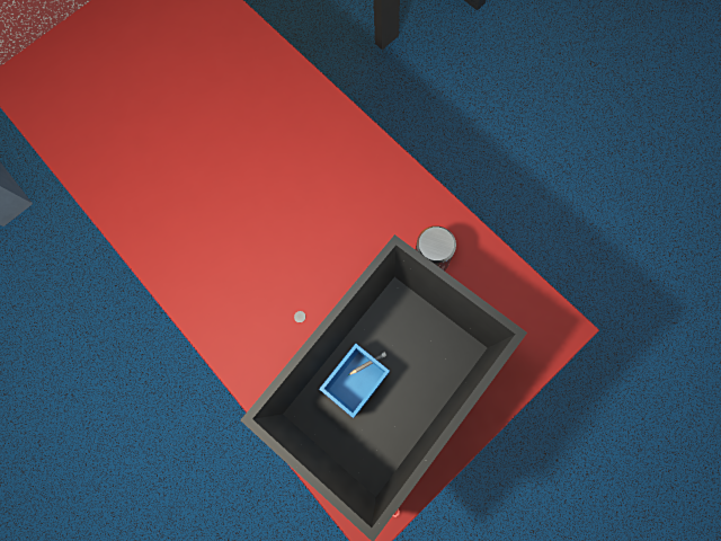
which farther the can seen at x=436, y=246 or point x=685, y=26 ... Point x=685, y=26
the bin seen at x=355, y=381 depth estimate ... 94.0 centimetres
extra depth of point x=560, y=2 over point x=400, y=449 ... 125.7 centimetres
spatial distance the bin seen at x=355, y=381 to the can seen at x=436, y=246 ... 30.9 centimetres
